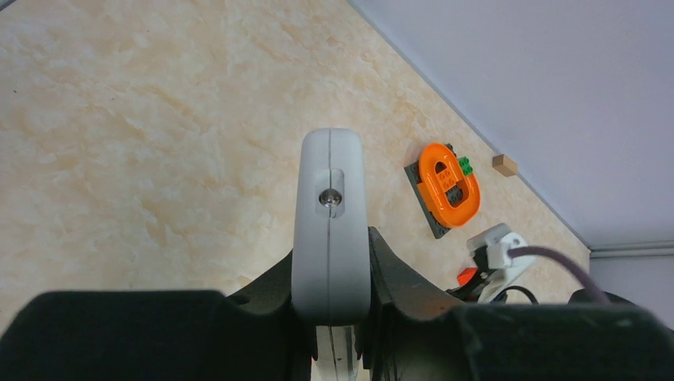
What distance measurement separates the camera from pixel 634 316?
0.115 feet

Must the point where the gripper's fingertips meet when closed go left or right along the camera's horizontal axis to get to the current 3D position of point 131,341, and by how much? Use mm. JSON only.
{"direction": "left", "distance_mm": 20}

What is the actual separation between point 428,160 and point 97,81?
1.435 ft

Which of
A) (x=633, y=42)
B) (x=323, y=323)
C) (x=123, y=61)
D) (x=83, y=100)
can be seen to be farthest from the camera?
(x=633, y=42)

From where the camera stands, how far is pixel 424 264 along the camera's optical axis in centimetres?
53.0

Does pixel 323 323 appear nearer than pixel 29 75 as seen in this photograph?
Yes

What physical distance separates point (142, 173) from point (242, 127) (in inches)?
4.77

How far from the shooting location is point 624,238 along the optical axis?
2.765 ft

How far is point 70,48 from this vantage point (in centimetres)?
32.3

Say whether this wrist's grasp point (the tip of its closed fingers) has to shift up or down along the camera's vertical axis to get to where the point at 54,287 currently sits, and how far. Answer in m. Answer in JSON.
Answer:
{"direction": "down", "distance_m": 0.062}

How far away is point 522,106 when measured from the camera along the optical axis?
632 millimetres

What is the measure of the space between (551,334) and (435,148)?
1.795 ft

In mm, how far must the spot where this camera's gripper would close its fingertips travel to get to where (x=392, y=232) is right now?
367

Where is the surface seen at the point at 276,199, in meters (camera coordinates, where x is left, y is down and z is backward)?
(0.080, 0.011, -0.413)

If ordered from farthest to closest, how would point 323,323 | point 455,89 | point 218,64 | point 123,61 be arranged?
point 455,89 → point 218,64 → point 123,61 → point 323,323

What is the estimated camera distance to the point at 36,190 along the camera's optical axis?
0.947ft

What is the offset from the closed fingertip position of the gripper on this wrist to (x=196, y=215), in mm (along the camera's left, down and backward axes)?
(153, 7, -209)

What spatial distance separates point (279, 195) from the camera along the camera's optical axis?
1.365 feet

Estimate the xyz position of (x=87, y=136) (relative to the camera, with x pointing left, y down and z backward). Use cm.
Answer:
(23.9, -5.1, -31.7)

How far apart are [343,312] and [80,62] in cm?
38.5

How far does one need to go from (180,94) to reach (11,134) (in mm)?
146

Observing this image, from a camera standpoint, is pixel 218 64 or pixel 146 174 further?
pixel 218 64

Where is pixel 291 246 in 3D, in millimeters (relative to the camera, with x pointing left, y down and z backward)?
(61, 67, -411)

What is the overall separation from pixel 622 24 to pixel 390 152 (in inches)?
14.14

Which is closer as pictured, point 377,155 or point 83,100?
point 83,100

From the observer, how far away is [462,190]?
1.954 feet

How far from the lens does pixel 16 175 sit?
0.929 ft
